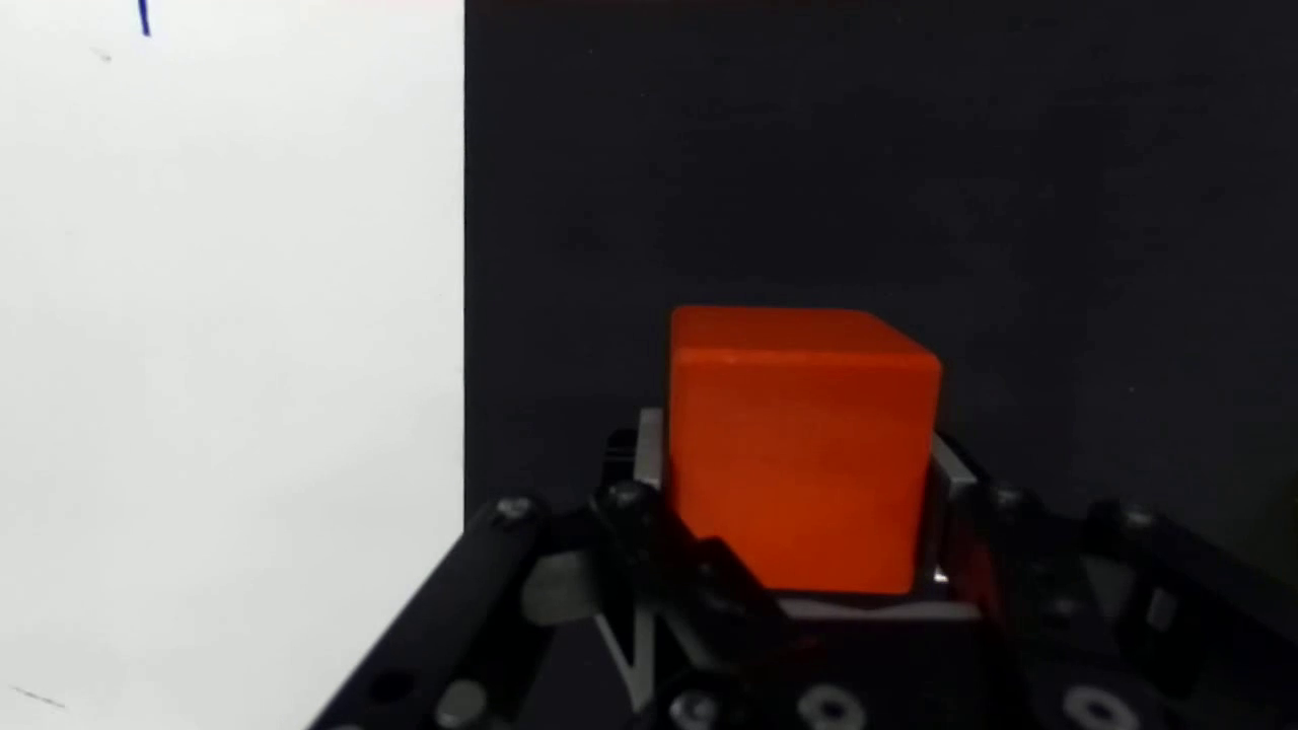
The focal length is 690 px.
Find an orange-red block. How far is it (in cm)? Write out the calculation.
Pixel: (804, 383)
Opposite edges: (669, 444), (927, 454)
Size in the image = sqrt((927 - 669)^2 + (454 - 444)^2) = 258 px
Real size: about 5.3 cm
Depth = focal length * real size / size in the image = 690 * 5.3 / 258 = 14.2 cm
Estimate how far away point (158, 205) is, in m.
0.23
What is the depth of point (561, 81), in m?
0.22
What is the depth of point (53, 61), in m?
0.23
